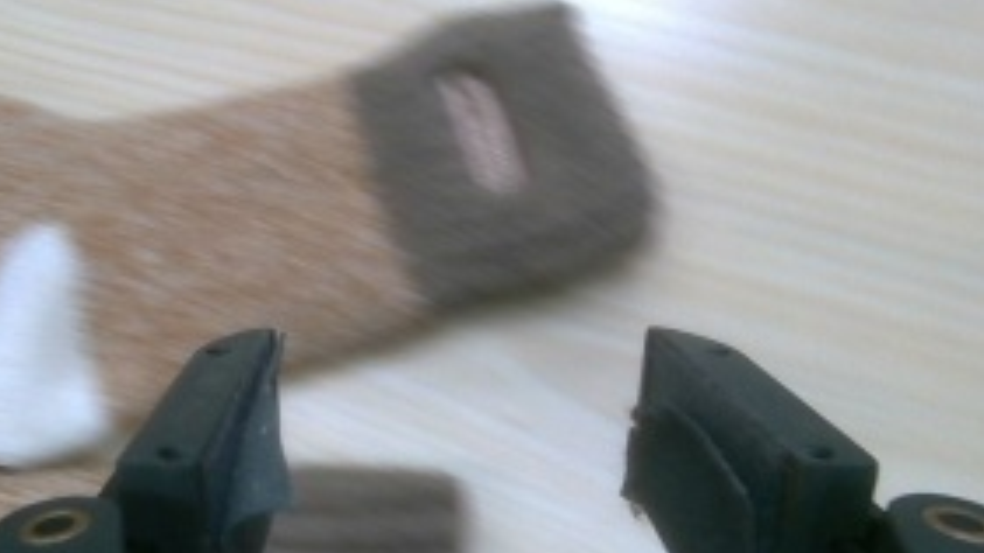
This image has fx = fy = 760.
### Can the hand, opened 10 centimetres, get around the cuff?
Yes

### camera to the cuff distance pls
Around 20.8 centimetres

